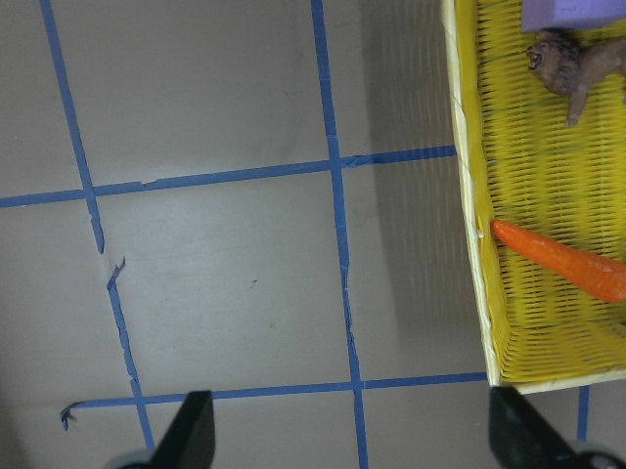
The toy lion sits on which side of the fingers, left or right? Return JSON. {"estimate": "right"}
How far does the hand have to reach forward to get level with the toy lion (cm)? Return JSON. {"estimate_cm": 21.6}
